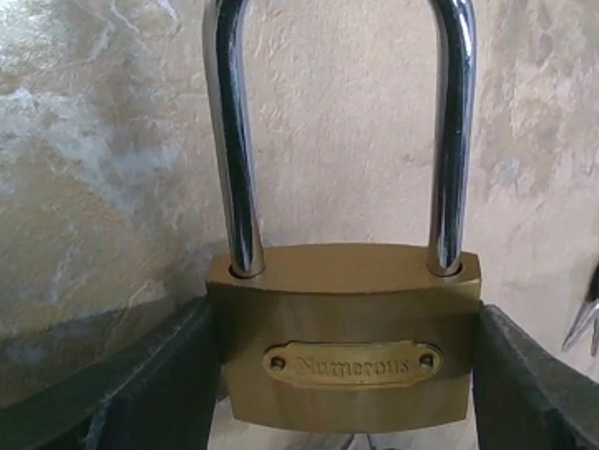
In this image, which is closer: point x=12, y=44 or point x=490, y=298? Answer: Point x=12, y=44
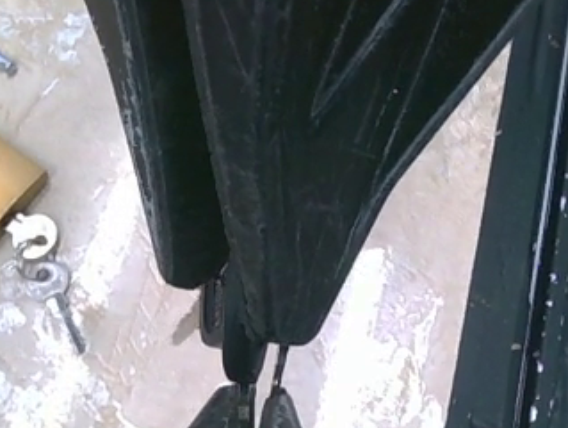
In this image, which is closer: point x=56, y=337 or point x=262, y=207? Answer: Point x=262, y=207
